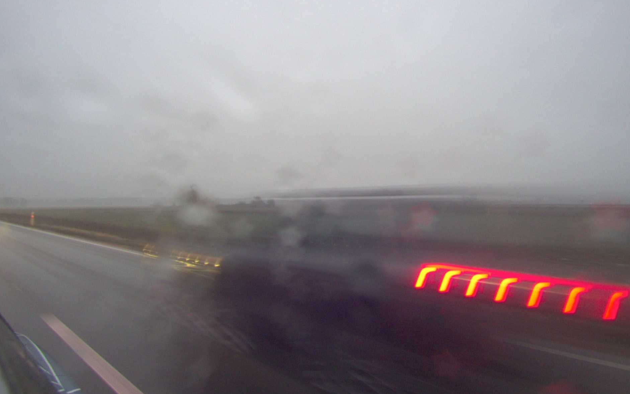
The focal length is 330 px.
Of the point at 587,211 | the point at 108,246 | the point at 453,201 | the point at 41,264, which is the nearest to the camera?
the point at 587,211

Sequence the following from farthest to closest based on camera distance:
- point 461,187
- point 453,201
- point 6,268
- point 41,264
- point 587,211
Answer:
point 41,264
point 6,268
point 453,201
point 461,187
point 587,211

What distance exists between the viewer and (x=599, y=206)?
1.59 m

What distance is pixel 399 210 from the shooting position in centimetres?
222

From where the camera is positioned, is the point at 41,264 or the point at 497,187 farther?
the point at 41,264

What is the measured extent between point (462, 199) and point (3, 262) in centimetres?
1145

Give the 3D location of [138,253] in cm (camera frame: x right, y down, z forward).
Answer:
(-607, 190, 1143)

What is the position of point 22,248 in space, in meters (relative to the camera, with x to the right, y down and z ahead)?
(-10.50, 1.80, 11.87)

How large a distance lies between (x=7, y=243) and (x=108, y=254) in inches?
264

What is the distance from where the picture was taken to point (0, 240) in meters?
14.6

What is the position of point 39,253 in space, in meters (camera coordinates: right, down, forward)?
(-9.06, 1.79, 10.88)

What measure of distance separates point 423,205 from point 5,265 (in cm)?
1053

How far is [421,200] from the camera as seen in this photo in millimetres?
2155

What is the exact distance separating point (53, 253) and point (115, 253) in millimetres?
1853

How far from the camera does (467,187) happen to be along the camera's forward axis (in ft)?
6.90

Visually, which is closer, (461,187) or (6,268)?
(461,187)

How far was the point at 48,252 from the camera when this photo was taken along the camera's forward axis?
36.2ft

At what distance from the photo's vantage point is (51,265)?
333 inches

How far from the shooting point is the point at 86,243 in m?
14.0

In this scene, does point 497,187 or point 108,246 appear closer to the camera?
point 497,187

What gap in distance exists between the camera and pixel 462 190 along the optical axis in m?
2.11

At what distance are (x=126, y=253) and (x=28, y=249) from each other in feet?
12.9

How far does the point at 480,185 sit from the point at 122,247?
13.8 m
